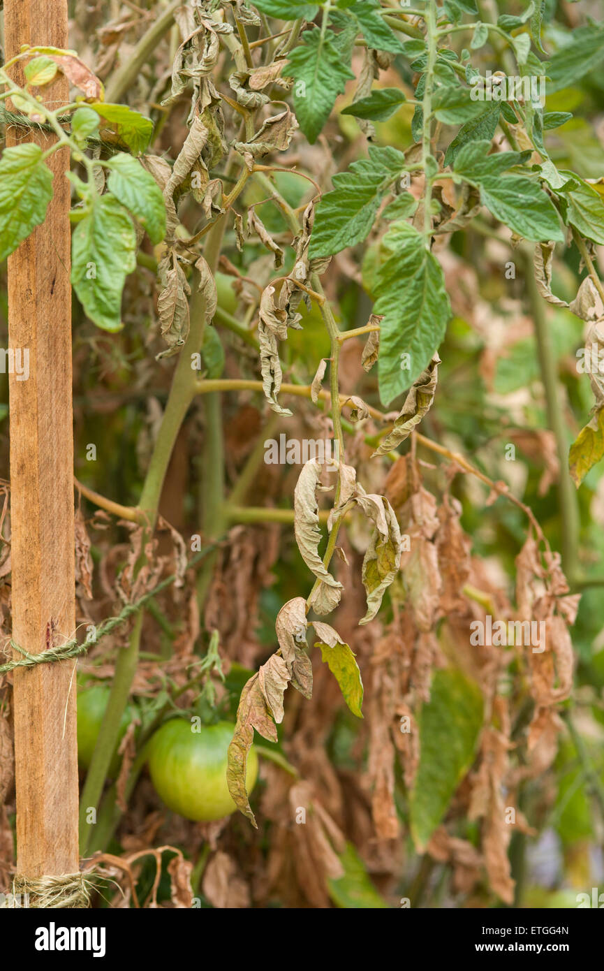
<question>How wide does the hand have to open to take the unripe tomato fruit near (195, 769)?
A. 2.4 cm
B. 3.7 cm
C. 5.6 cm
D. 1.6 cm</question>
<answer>C. 5.6 cm</answer>
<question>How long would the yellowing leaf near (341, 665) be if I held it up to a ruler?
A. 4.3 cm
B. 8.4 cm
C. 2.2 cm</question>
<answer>A. 4.3 cm</answer>
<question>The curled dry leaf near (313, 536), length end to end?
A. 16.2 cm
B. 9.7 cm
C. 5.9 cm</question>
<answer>C. 5.9 cm</answer>
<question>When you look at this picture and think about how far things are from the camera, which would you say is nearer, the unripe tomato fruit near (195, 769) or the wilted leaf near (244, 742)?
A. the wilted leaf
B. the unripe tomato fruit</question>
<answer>A. the wilted leaf</answer>
